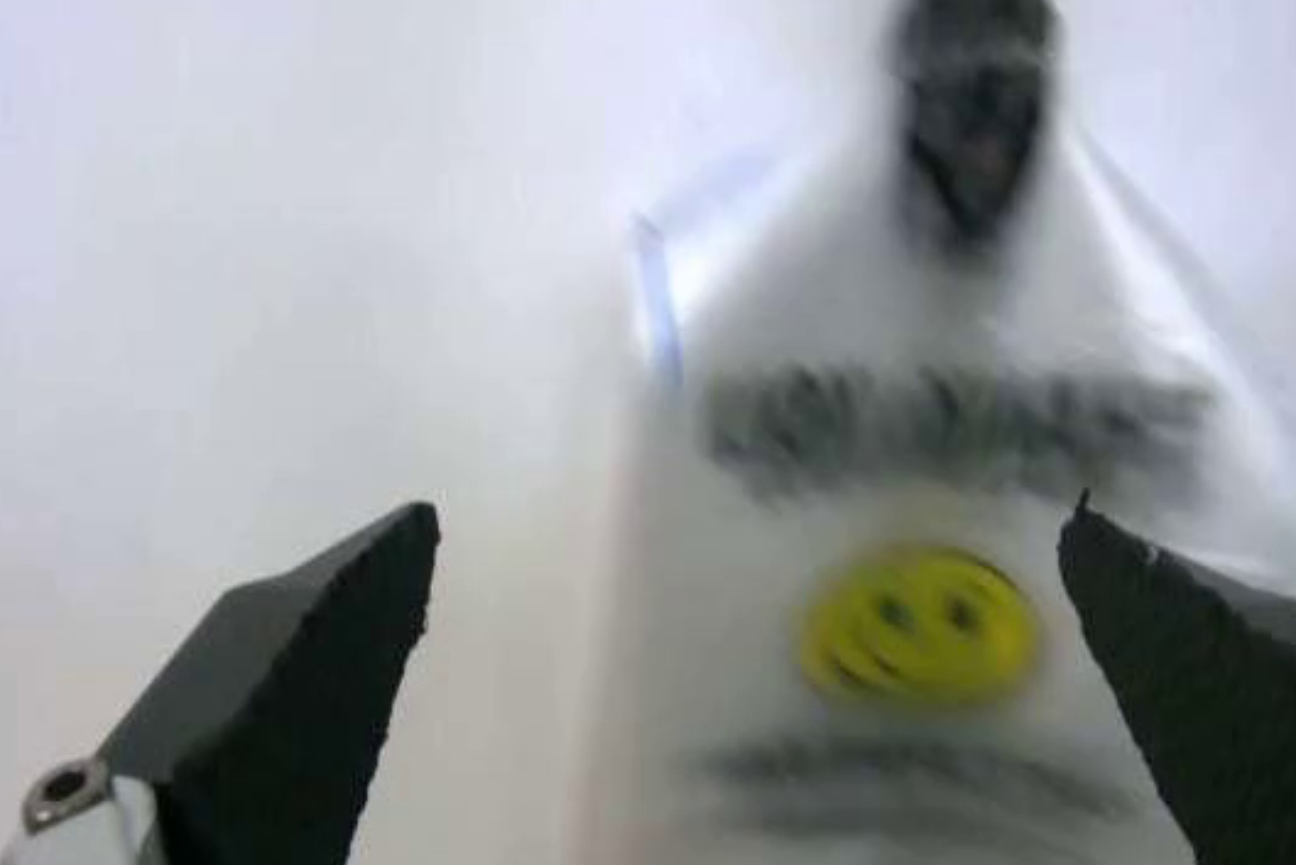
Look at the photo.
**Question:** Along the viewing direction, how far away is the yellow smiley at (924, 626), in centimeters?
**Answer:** Around 41.0 cm.

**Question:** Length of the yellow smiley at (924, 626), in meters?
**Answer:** Around 0.112 m.

